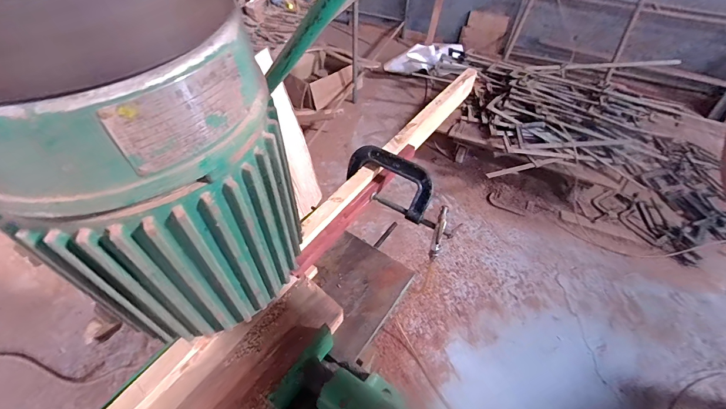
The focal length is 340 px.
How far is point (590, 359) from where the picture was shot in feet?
4.425

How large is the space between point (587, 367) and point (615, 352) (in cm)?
14.9

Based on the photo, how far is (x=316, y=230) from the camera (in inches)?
24.55

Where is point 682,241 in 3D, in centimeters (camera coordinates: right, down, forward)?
(158.5, 18.5, 168.1)

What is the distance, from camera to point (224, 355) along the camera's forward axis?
1.645 feet

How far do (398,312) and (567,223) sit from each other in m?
1.037

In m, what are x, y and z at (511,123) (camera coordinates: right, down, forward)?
(0.826, -0.448, 1.877)

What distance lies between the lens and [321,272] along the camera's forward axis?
63.7cm

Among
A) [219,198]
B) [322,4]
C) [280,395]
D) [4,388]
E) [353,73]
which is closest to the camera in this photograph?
[219,198]

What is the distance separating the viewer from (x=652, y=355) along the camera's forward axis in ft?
4.450

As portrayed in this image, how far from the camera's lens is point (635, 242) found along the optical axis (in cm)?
170.4

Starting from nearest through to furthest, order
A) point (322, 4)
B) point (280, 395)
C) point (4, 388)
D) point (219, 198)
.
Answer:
point (219, 198) < point (322, 4) < point (280, 395) < point (4, 388)

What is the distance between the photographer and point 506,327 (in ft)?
4.694

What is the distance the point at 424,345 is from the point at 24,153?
1.413m

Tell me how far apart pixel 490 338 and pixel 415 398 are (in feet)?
1.332

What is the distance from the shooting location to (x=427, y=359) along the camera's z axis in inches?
52.56

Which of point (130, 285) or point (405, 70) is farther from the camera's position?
point (405, 70)

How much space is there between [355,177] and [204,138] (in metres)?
0.518

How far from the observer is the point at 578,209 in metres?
1.837

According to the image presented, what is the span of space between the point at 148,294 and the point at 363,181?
1.584 ft

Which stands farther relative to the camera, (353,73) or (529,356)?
(353,73)

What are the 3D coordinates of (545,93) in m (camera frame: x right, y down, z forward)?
(1.087, -0.660, 2.018)
